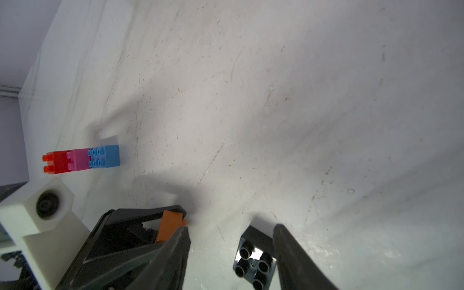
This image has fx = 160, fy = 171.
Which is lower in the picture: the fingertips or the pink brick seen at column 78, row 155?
The fingertips are lower in the picture.
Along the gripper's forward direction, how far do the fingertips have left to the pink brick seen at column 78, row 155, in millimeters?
153 mm from the fingertips.
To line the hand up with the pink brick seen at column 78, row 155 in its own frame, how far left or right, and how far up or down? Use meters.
Move the gripper 0.236 m to the left and 0.043 m down.
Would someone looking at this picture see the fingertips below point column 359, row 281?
No.
